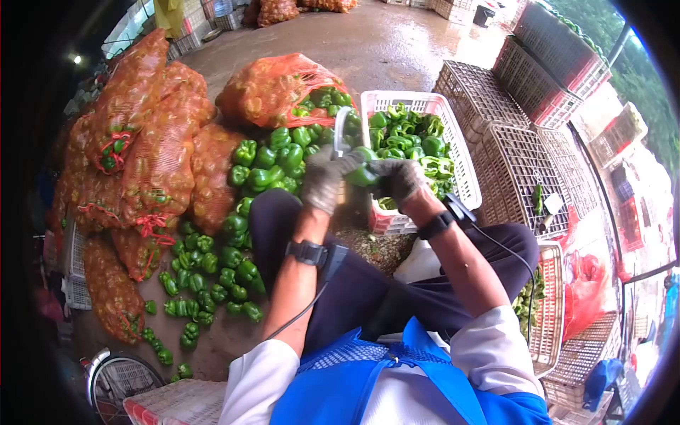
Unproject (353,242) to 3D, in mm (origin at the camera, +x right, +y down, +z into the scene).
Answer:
(-22, 90, 842)

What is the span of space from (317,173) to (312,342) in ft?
1.05

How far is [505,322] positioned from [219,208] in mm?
933

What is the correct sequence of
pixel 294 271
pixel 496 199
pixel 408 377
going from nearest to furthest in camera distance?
pixel 408 377, pixel 294 271, pixel 496 199

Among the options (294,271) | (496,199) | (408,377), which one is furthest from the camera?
(496,199)

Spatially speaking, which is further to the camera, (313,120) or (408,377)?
(313,120)

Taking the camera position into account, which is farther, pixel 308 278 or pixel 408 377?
pixel 308 278

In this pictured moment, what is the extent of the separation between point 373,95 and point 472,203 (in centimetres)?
53.1

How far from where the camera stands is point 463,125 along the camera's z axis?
2.912 ft

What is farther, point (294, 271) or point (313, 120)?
point (313, 120)

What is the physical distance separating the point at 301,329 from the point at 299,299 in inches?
2.50

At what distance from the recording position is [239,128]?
85.5cm

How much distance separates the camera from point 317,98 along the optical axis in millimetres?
833

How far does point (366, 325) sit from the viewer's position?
0.36 m

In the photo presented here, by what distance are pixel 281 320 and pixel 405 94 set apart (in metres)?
0.85

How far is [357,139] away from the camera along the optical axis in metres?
0.87

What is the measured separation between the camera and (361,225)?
876mm

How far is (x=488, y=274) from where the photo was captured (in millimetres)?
291

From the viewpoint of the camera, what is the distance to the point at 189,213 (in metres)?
0.71

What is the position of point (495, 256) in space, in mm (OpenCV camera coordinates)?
(253, 69, 343)

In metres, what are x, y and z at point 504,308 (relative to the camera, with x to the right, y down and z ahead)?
(0.226, 0.138, 0.263)

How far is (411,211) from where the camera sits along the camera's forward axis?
35.4cm

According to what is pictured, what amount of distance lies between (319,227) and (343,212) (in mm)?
525
